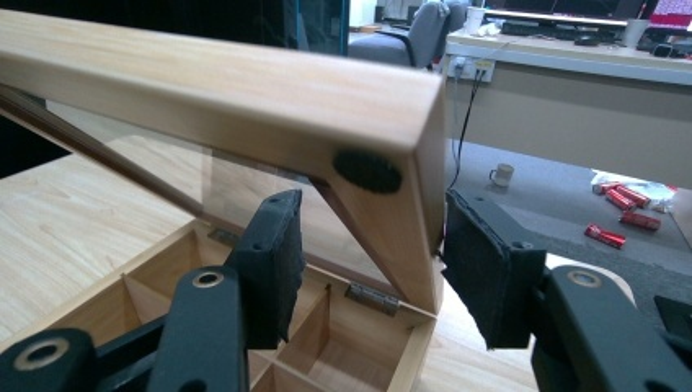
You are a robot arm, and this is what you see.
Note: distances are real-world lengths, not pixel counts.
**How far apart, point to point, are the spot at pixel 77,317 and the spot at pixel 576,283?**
28.9 cm

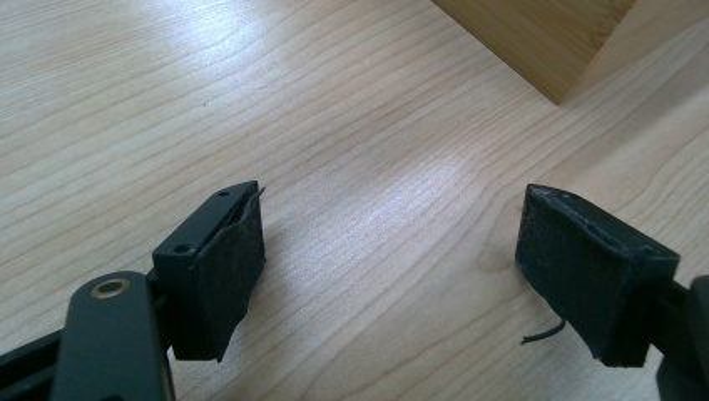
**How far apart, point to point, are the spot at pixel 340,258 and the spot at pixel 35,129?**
11.4 cm

